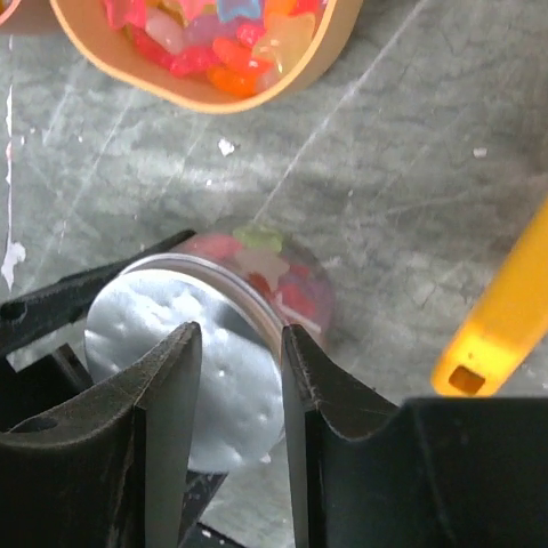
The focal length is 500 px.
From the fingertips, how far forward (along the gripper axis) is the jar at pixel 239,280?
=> 20 millimeters
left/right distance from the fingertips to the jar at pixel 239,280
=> 1 millimeter to the left
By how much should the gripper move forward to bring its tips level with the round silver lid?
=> 18 millimeters
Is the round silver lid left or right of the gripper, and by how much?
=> 29 millimeters to the left
